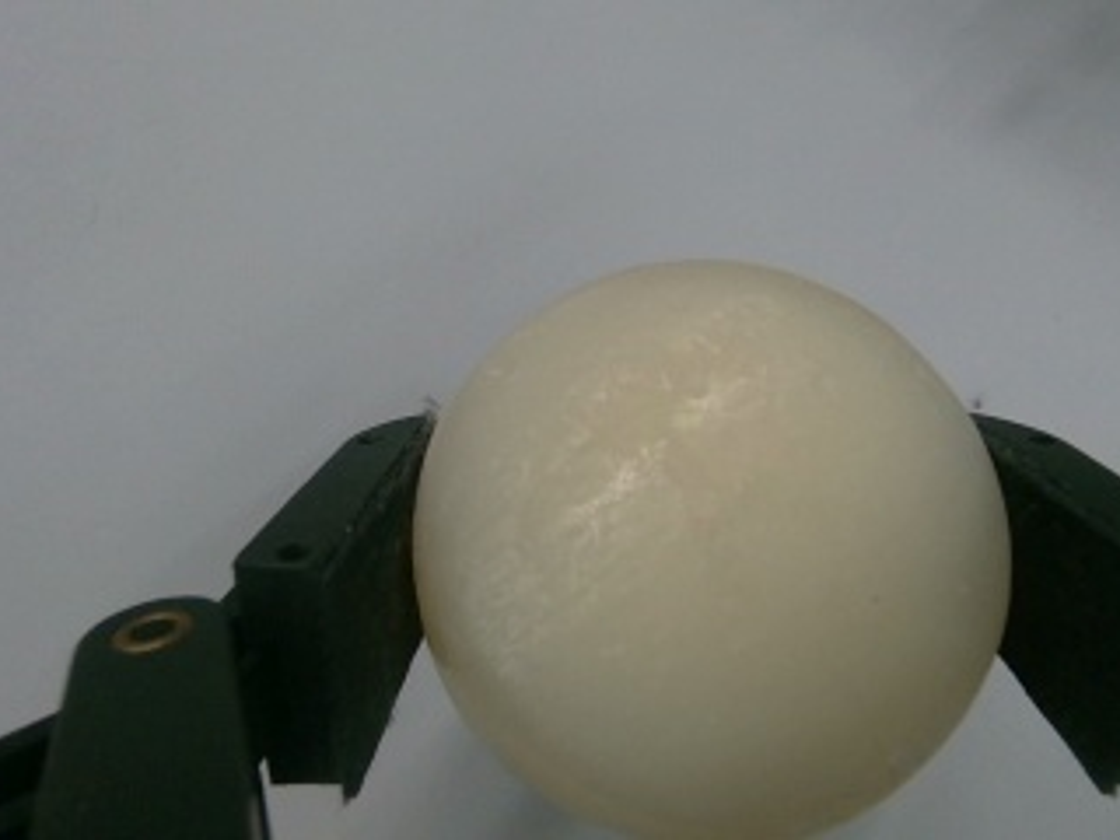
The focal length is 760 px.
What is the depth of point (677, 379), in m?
0.075
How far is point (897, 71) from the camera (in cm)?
22.8
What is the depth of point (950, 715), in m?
0.075
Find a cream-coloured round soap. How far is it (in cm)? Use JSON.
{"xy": [712, 533], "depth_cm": 7.0}
